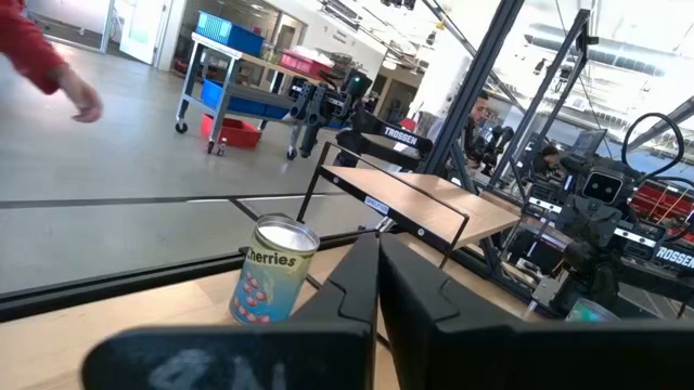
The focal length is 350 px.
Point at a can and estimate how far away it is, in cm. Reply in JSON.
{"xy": [283, 248], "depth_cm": 33.3}
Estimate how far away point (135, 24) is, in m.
5.192
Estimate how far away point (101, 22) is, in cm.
505.9
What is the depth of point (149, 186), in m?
2.473
